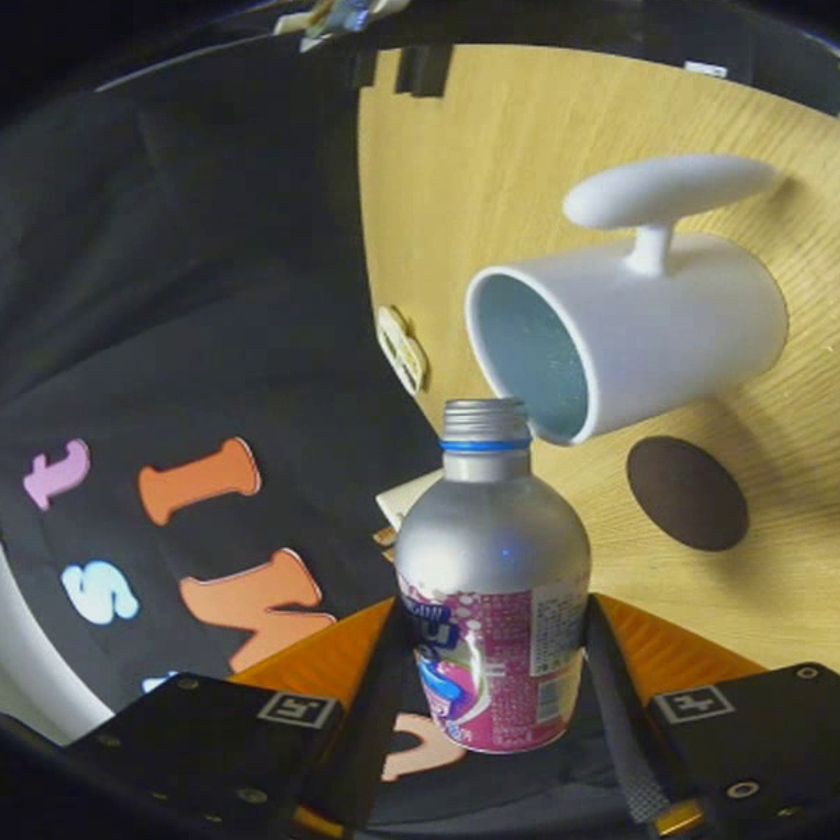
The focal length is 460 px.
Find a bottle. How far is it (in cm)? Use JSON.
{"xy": [490, 541], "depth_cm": 11.5}
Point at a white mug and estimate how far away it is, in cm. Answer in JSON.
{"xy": [620, 326], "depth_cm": 9.5}
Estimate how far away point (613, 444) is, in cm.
25.0
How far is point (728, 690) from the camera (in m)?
0.070
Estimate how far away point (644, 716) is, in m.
0.073
